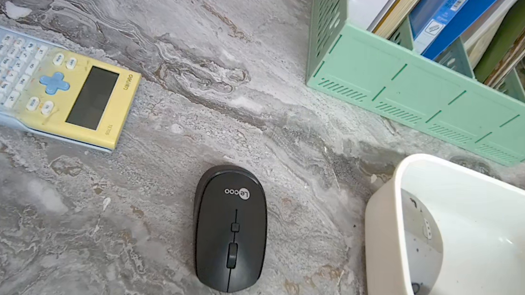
The width of the black mouse at (229, 212) is 54 millimetres.
The black mouse at (229, 212) sits 245 millimetres from the camera.
